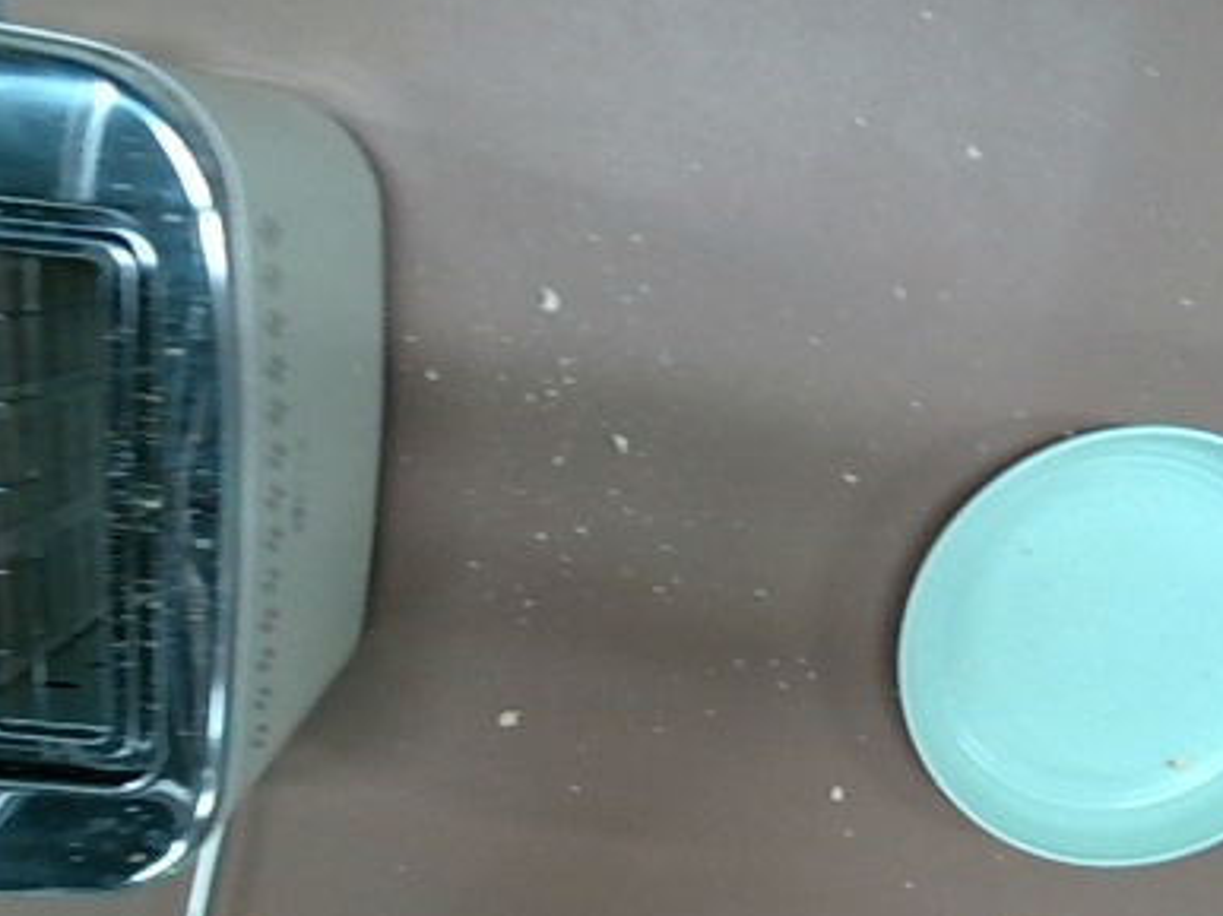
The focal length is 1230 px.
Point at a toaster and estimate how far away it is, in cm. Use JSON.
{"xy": [128, 258], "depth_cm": 31.8}
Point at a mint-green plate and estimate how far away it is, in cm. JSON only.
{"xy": [1135, 622], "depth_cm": 53.4}
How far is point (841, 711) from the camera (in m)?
0.55
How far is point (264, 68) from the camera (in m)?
0.48
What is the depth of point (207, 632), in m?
0.35
